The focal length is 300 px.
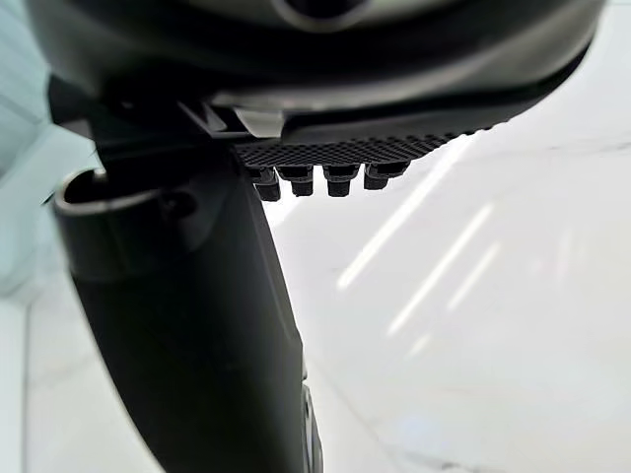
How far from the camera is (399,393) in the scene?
0.393 m

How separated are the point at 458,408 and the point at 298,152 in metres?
0.397

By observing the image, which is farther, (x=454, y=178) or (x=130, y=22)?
(x=454, y=178)

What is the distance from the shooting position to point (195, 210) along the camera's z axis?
0.048 metres

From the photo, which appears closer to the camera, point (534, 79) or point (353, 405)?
point (534, 79)

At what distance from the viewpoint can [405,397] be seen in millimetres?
388

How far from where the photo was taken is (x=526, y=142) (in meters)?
0.493

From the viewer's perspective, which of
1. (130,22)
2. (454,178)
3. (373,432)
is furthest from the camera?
(454,178)

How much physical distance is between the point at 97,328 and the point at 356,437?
42.6 centimetres

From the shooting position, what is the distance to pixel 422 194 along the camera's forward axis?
539 mm

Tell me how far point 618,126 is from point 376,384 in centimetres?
52.1

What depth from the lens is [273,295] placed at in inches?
2.56

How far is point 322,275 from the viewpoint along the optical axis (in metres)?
0.551

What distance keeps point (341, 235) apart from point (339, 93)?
1.731ft

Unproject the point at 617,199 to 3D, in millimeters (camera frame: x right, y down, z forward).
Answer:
(391, -56, 391)

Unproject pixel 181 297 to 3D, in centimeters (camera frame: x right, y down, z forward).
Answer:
(-2.2, 0.9, 4.8)

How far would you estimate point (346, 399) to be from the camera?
0.419 metres

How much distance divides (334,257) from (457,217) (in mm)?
222

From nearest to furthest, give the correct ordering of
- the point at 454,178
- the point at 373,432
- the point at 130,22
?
1. the point at 130,22
2. the point at 373,432
3. the point at 454,178

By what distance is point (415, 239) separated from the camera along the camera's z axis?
501 millimetres

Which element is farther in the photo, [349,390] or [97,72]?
[349,390]

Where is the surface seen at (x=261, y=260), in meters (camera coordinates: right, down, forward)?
(-0.012, 0.004, 0.062)

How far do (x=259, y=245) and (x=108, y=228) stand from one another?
1.03 inches
